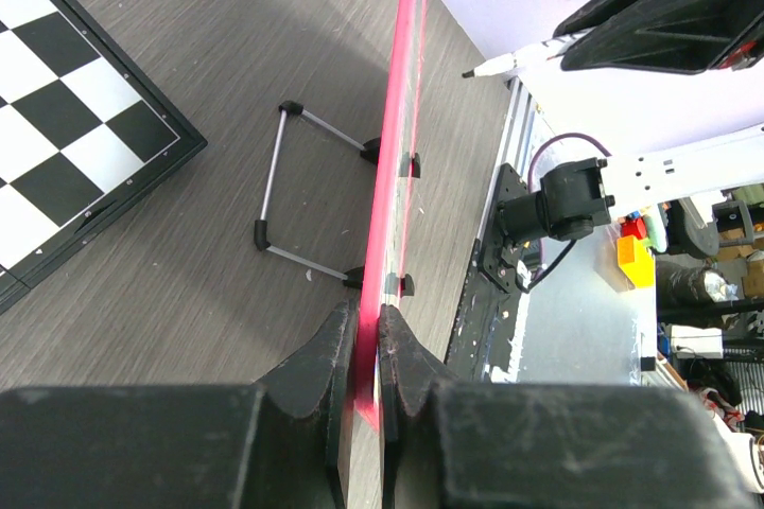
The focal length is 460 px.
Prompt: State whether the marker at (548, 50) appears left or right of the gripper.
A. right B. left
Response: A

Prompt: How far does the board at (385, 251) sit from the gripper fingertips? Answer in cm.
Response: 2.2 cm.

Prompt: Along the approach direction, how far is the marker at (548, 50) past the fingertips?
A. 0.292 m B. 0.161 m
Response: B

